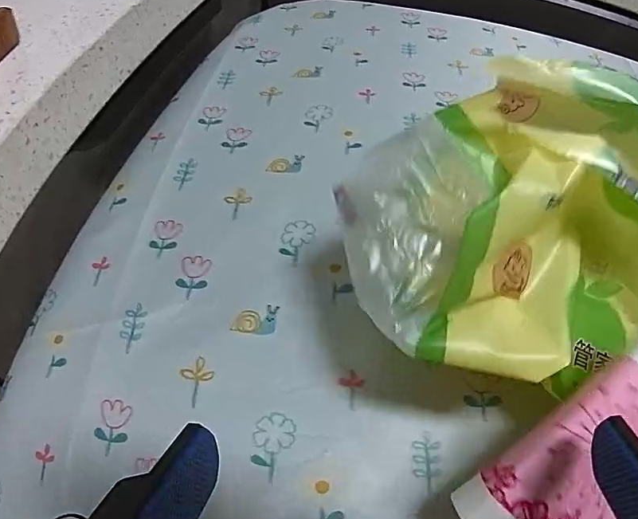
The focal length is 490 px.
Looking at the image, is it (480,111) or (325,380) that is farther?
(325,380)

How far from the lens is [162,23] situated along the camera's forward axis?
28.2 centimetres

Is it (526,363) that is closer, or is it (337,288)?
(526,363)

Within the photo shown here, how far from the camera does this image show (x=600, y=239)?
0.464 feet

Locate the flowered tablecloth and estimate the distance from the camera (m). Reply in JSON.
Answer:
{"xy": [240, 261], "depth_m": 0.227}

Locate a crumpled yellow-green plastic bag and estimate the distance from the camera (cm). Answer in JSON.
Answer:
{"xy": [559, 245], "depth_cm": 14.3}

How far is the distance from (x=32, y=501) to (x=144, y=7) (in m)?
0.27

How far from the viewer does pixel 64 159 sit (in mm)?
234

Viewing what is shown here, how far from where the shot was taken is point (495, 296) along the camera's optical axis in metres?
0.14

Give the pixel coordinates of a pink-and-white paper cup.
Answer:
(581,468)

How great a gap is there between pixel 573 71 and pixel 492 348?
0.309 ft

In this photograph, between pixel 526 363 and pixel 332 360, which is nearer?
pixel 526 363

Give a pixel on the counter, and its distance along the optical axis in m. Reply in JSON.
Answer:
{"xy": [96, 5], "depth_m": 0.254}

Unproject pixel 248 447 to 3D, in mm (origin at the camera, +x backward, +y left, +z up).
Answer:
(-174, 28, -70)

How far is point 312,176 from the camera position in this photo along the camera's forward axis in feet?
0.85

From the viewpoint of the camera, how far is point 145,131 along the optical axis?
0.29 m

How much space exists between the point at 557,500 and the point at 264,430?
0.355 ft

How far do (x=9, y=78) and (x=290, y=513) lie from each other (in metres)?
0.25

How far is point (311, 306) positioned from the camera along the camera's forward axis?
210 millimetres

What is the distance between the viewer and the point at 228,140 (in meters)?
0.28

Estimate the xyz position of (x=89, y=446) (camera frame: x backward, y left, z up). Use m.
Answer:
(-0.175, 0.096, -0.073)
